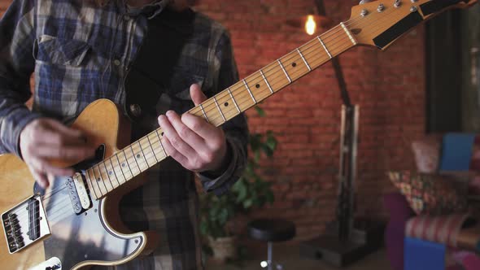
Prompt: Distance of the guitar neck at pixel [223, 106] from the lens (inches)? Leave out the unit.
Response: 29.0

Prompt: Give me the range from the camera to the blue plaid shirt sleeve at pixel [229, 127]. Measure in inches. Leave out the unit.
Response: 32.6

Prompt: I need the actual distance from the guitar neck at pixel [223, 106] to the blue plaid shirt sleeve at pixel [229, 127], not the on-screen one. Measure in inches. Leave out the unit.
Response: 3.8

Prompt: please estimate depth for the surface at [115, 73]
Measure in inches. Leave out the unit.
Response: 31.2

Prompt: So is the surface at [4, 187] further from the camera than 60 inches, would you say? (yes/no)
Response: no

